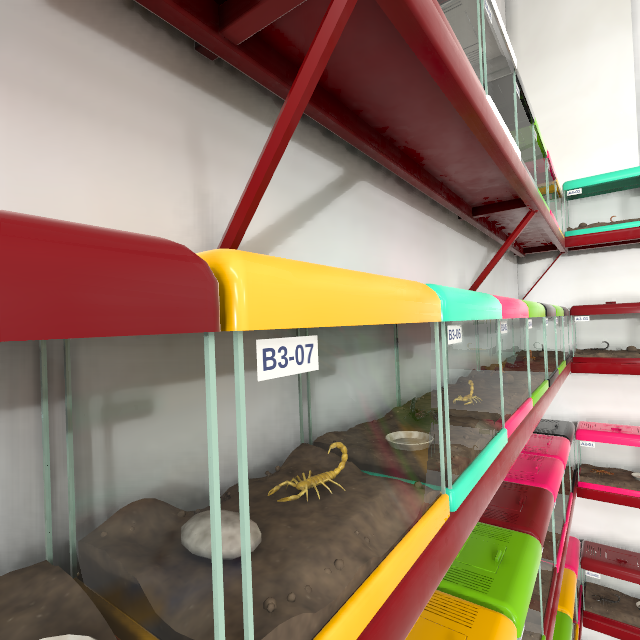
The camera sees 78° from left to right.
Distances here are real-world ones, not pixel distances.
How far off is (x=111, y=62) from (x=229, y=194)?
0.125m

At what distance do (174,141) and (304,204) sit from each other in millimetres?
169

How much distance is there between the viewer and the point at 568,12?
1439 mm

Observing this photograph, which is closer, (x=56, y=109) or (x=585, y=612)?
(x=56, y=109)

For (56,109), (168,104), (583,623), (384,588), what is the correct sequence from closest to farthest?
(384,588), (56,109), (168,104), (583,623)

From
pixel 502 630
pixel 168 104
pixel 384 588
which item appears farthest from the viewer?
pixel 502 630

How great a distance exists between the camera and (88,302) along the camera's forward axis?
100 mm

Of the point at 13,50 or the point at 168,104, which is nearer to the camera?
the point at 13,50

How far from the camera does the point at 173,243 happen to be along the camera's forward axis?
131mm

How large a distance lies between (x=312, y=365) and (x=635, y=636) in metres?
1.722

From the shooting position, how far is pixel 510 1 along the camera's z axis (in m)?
1.551

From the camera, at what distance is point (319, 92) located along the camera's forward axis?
1.406 feet

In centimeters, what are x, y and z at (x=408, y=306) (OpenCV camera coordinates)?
(5.9, -0.9, 26.3)

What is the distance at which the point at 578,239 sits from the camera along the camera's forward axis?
1.296m

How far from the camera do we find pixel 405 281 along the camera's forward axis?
282 millimetres

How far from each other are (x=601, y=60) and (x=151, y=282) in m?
1.867

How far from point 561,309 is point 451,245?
531 millimetres

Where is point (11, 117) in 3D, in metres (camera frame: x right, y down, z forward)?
(-0.179, -0.118, 0.230)

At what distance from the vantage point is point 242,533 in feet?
0.470

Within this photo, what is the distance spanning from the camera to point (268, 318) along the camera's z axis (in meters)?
0.152

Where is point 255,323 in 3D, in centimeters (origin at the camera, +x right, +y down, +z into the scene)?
(-2.4, 0.1, 14.7)

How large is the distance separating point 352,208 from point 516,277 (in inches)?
48.15

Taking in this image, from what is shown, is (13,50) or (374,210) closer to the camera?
(13,50)
